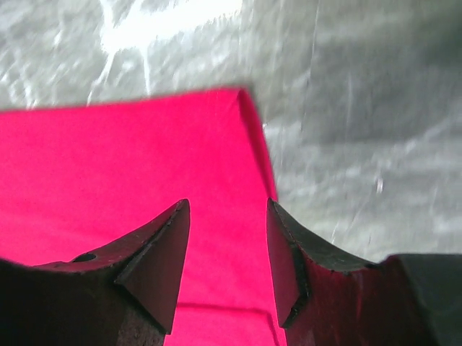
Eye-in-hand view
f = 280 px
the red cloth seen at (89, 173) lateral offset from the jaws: Left: 11.7 centimetres
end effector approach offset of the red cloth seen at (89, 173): 6.5 centimetres
